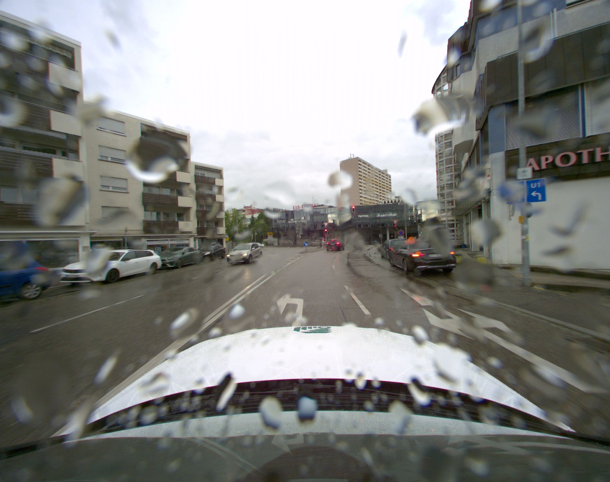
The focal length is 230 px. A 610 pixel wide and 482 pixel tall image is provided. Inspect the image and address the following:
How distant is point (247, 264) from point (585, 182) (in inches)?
669

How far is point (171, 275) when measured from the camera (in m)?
11.7

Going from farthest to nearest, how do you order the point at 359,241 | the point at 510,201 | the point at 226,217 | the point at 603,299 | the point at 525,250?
the point at 359,241 > the point at 226,217 > the point at 525,250 > the point at 510,201 > the point at 603,299

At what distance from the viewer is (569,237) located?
362 inches

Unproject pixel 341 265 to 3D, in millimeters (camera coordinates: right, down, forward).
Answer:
(1831, 1484, 13112)

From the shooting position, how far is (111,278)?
34.1 feet

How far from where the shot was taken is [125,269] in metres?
11.1

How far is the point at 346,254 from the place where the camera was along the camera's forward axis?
72.9 feet

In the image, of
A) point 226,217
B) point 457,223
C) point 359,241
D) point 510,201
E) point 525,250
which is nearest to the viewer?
point 510,201

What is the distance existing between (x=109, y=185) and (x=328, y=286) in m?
24.9

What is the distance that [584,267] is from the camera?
8999 mm

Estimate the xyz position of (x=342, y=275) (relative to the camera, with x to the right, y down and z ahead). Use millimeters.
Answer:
(1386, 1490, 9652)

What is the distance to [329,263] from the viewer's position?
14867 millimetres

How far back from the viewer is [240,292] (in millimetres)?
6838

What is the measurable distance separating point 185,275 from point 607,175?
18344 millimetres

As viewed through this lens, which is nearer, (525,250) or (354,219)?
(525,250)

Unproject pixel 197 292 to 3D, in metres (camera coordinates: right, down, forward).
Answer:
(-3.49, 1.63, 7.14)

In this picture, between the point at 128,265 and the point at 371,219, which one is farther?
the point at 371,219

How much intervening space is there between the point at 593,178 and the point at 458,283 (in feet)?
24.3

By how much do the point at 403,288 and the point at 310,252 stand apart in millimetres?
18474

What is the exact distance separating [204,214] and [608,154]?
4029cm

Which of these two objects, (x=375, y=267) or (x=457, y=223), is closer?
(x=375, y=267)

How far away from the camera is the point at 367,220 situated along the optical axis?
240 feet
